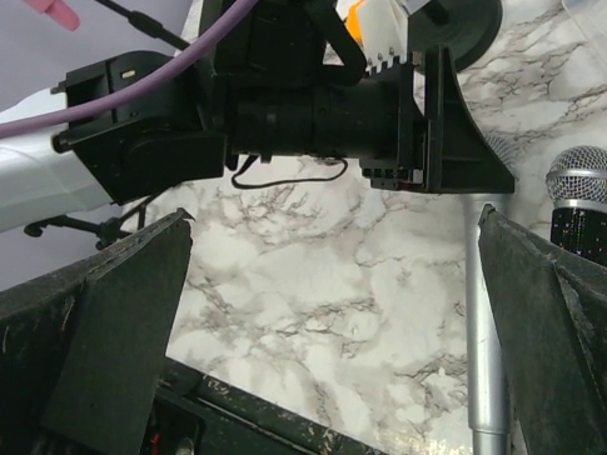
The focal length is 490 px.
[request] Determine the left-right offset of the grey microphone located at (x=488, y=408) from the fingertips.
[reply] 3.9 inches to the right
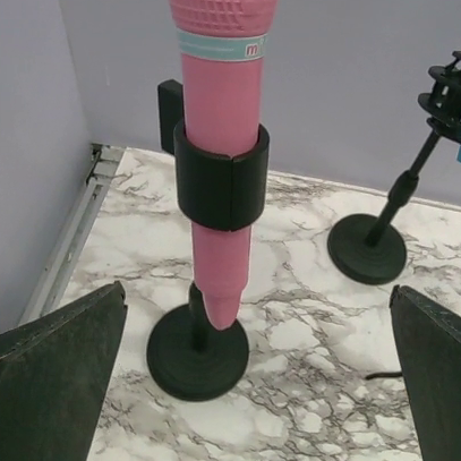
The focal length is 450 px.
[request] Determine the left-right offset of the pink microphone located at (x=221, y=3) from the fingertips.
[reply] 0.5 inches to the left
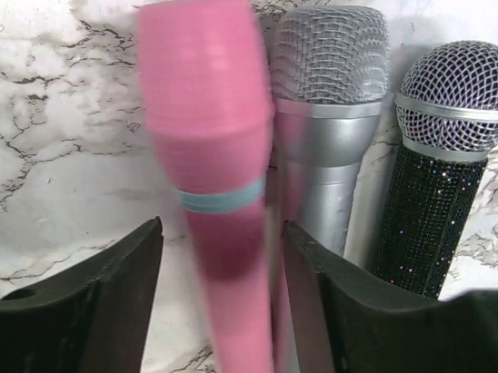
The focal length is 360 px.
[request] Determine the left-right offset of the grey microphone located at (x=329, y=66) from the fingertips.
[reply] 1.4 inches to the right
